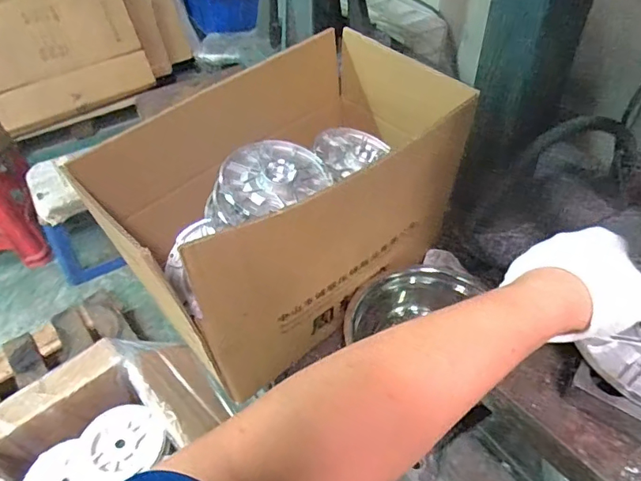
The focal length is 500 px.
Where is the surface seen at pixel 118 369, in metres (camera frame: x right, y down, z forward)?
(-0.357, 0.228, 0.872)

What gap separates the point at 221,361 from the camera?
64.2cm

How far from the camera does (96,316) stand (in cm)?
148.2

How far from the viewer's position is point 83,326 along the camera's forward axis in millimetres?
1464

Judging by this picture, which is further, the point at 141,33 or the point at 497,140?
the point at 141,33

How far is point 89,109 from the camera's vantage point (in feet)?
7.105

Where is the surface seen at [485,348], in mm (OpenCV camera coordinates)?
(100, 66, 306)

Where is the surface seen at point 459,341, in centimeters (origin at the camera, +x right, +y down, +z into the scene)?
(8.4, 6.1, 30.6)

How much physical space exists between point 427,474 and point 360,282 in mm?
276

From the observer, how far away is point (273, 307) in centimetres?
63.3

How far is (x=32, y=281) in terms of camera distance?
168.9 cm

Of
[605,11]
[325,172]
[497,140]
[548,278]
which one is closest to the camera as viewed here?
[548,278]

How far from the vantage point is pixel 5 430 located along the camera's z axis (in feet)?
2.646

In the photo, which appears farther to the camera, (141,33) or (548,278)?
(141,33)

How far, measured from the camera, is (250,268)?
0.567 m

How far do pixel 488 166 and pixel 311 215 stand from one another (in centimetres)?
39.3

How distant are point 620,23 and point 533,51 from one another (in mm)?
476

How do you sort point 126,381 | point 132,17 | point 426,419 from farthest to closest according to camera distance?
point 132,17, point 126,381, point 426,419

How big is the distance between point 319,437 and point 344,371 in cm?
4.1

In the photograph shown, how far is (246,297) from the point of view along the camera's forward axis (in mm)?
597

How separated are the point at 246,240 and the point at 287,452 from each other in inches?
11.41

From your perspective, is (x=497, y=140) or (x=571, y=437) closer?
(x=571, y=437)

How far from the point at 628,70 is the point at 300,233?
2.957ft
